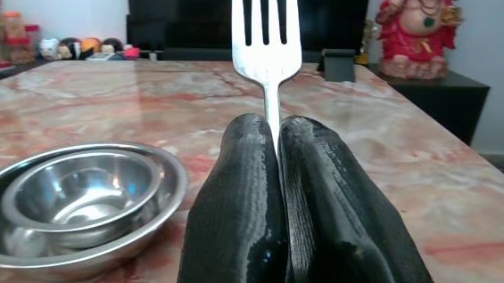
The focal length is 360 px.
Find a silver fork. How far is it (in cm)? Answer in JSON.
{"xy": [273, 63], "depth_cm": 11.7}
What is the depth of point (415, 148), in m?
0.441
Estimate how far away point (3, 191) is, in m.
0.275
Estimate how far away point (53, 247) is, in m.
0.230
